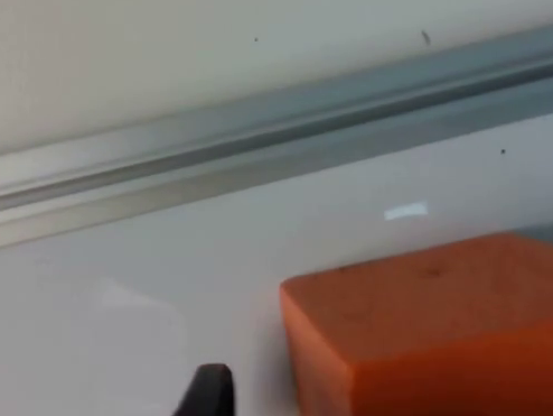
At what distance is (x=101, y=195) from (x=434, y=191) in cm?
7.2

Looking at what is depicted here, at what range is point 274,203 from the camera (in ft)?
0.485

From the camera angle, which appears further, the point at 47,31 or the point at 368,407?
the point at 47,31

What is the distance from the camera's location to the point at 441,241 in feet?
0.508

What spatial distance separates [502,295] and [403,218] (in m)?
0.043

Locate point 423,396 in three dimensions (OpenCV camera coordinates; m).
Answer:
(0.020, 0.026, 0.095)

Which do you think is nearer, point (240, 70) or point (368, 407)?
point (368, 407)

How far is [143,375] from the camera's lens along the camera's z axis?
0.484 ft

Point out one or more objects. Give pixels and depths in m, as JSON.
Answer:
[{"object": "brushed metal rail", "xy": [228, 148], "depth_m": 0.145}]

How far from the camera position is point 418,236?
0.504 feet

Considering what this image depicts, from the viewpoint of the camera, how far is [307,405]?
137mm

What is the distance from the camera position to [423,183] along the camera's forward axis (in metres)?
0.153

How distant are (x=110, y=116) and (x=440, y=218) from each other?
7.5 centimetres

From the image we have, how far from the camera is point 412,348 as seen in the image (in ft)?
0.314

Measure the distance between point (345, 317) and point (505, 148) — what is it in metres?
0.063

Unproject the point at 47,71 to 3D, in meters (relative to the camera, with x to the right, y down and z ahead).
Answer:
(-0.046, -0.028, 0.139)

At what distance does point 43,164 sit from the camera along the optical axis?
0.457ft
